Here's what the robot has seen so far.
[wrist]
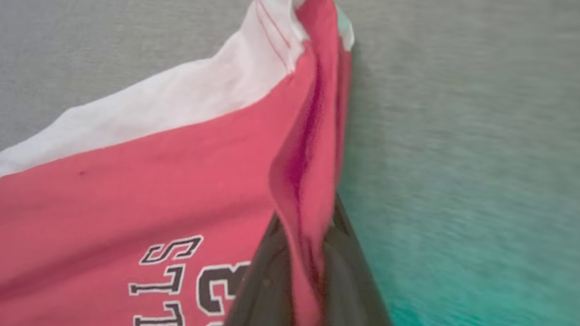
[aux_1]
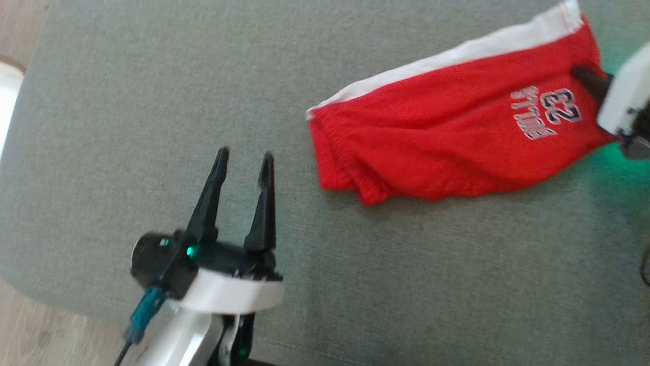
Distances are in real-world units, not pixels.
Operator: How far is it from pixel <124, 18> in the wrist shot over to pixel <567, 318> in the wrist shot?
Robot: The Euclidean distance from pixel <124, 18> in the wrist shot to pixel <567, 318> in the wrist shot measures 0.237 meters.
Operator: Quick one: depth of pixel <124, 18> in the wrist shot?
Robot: Judging by eye, pixel <124, 18> in the wrist shot is 0.186 meters from the camera.
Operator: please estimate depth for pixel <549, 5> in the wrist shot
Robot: Along the camera's viewing axis, pixel <549, 5> in the wrist shot is 0.091 meters out.
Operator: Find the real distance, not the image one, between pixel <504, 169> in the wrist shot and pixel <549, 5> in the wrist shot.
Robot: A string stretched from pixel <504, 169> in the wrist shot to pixel <549, 5> in the wrist shot would measure 0.056 meters.
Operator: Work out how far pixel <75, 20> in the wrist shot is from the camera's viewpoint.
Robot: From the lens, pixel <75, 20> in the wrist shot is about 0.212 meters away.
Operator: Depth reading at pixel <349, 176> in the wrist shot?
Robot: Seen from the camera, pixel <349, 176> in the wrist shot lies at a depth of 0.103 meters.
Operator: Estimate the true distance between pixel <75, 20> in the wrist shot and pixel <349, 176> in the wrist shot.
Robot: Measured in 3D, the distance from pixel <75, 20> in the wrist shot to pixel <349, 176> in the wrist shot is 0.221 meters.
